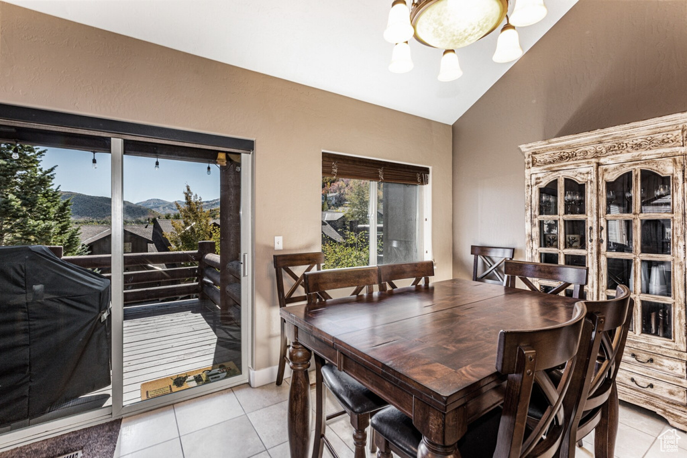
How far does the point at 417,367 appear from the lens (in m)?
0.99

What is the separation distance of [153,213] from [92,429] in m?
1.44

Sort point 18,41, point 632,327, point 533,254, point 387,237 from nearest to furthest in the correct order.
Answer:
point 18,41
point 632,327
point 533,254
point 387,237

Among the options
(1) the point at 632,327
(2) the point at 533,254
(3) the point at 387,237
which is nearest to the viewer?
(1) the point at 632,327

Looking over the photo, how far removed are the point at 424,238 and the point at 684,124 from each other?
7.50 feet

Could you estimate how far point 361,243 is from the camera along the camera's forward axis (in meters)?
3.37

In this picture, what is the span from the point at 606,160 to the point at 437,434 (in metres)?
2.50

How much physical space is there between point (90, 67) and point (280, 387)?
2.61m

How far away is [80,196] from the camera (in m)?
2.02

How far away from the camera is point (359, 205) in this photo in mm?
3346

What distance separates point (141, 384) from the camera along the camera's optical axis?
2.26 metres

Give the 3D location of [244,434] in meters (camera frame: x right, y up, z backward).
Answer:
(-0.62, -1.29, -1.95)

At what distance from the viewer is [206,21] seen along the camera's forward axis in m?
2.07

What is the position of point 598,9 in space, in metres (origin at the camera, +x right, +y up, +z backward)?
(2.13, 1.83, -2.60)

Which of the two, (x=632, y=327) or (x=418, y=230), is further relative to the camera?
(x=418, y=230)

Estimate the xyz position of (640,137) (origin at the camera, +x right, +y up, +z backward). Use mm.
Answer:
(2050, 630, -2154)

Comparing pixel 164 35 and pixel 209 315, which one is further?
pixel 209 315

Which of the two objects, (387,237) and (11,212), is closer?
(11,212)

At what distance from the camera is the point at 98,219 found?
2.07 m

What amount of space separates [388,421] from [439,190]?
3.00 meters

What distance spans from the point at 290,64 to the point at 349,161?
998mm

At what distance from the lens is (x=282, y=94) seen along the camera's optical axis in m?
2.66

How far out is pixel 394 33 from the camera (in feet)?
4.68
